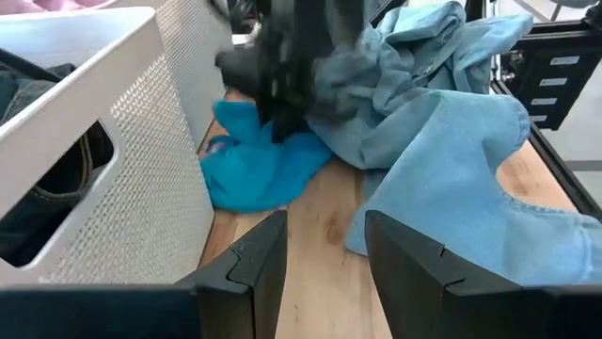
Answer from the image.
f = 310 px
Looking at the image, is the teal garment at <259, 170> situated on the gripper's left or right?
left
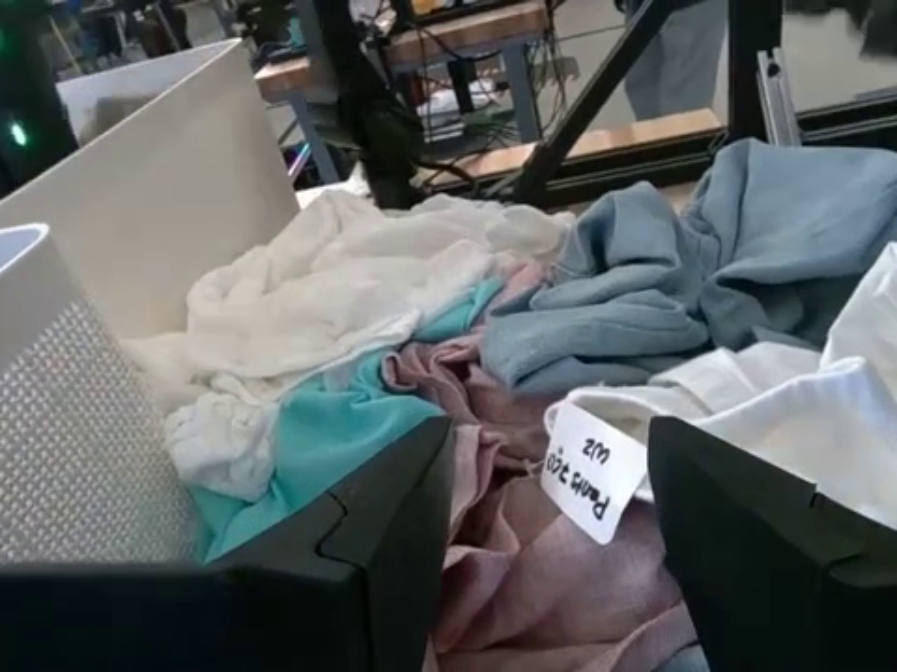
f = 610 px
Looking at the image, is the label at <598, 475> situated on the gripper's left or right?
right
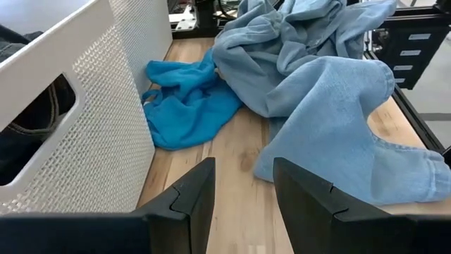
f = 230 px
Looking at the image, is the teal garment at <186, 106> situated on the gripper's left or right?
left
